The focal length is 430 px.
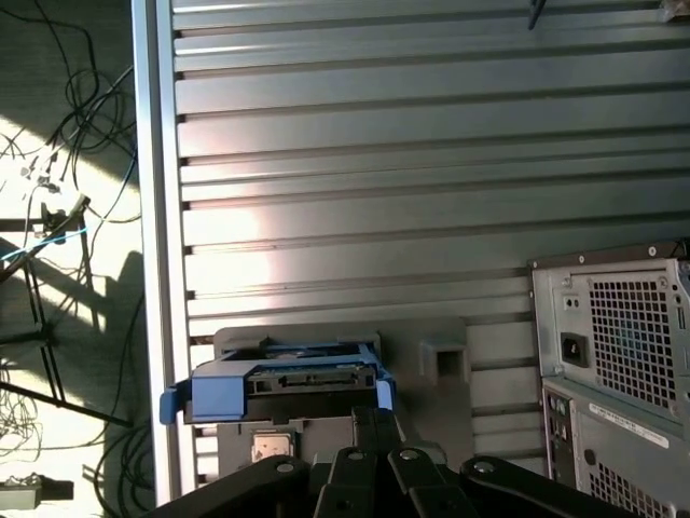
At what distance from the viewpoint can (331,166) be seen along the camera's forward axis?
1.250ft

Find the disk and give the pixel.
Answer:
(291, 380)

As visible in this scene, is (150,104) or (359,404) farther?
(150,104)

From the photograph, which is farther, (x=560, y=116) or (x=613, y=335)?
(x=560, y=116)

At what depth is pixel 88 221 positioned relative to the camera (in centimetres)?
120.7

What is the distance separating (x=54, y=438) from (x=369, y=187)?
4.208 feet

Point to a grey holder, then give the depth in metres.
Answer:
(442, 356), 0.344 metres

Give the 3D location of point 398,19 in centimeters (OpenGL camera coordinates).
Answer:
(4.9, 22.5, -38.9)

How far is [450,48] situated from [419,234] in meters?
0.175

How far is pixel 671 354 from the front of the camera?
23.6 cm

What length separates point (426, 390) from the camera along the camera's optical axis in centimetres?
36.6

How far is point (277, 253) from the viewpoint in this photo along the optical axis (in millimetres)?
377

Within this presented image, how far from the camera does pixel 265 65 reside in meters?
0.384

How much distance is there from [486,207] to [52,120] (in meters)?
1.328

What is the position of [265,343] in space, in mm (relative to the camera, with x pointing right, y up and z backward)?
(-65, -65, -351)

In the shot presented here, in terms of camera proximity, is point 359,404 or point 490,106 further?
point 490,106

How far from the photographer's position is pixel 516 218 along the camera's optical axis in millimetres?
380

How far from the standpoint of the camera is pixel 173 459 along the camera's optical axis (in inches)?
14.42

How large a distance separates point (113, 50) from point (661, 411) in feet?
4.869
